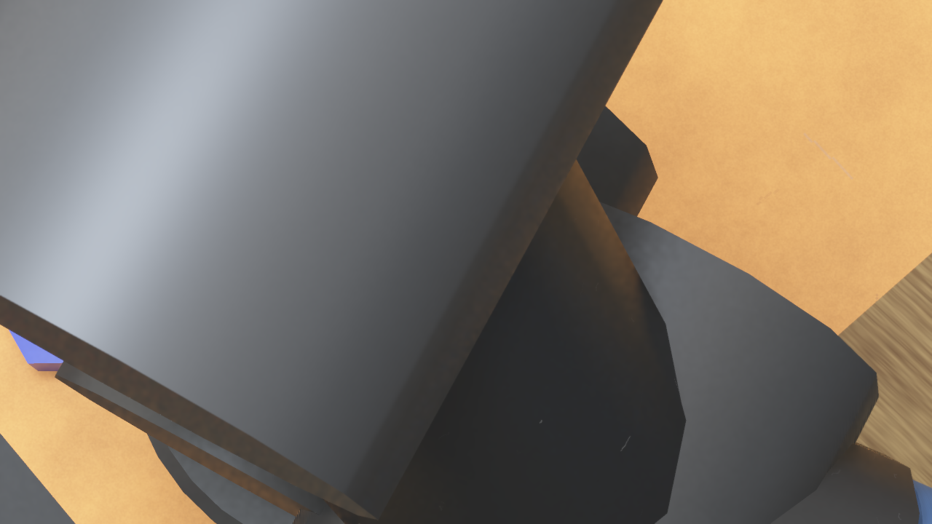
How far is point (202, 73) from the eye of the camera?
0.335 metres

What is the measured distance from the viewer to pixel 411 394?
361 millimetres

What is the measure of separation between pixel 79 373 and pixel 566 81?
19.0 cm

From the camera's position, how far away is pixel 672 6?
0.679 m

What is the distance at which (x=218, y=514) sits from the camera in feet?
2.024

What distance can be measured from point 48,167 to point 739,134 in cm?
37.0

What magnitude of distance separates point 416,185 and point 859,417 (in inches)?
7.60

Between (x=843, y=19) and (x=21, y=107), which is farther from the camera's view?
(x=843, y=19)

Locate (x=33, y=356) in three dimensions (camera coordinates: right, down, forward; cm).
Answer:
(-12.5, 2.7, 64.1)

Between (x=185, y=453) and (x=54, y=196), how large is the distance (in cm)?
24.9

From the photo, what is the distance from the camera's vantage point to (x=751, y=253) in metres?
0.665

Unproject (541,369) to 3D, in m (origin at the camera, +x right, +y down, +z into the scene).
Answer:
(0.014, 0.020, 0.413)

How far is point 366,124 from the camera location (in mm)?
341

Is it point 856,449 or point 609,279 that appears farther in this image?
point 856,449

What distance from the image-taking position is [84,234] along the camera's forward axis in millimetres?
331

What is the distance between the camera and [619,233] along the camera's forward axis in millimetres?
478

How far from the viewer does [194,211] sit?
331 mm

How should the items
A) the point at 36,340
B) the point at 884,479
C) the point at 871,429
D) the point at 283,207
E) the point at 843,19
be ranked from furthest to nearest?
the point at 871,429 > the point at 843,19 > the point at 884,479 > the point at 36,340 > the point at 283,207

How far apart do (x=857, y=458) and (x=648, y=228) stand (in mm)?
80

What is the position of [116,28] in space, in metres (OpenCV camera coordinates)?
(-0.053, -0.035, 0.338)

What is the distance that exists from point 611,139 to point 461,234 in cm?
17.0

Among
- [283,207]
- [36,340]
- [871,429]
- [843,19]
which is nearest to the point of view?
[283,207]

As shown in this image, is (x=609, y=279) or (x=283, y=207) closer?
(x=283, y=207)
